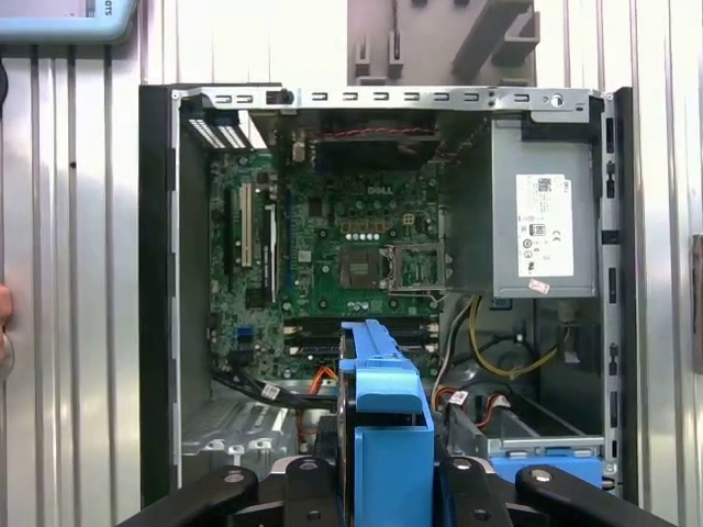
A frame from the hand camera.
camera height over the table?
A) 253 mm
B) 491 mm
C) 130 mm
B)

